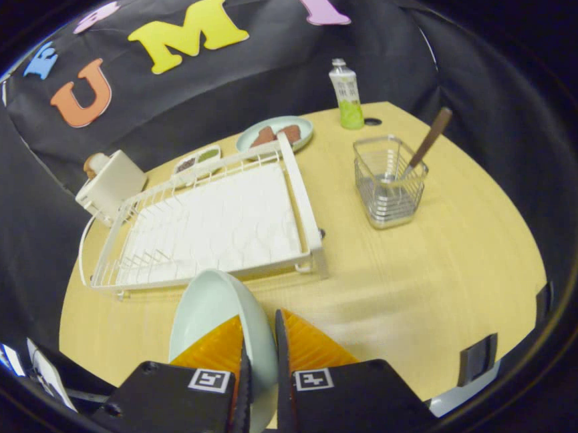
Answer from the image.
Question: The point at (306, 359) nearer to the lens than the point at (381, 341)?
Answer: Yes.

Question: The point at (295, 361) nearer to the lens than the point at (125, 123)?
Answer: Yes.

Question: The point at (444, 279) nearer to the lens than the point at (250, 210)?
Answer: Yes.

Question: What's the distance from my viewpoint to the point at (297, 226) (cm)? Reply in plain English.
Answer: From where the picture was taken, the point at (297, 226) is about 31.6 centimetres away.

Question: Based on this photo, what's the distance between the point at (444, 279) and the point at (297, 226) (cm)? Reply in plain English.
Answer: Going straight from the point at (444, 279) to the point at (297, 226) covers 23.2 centimetres.

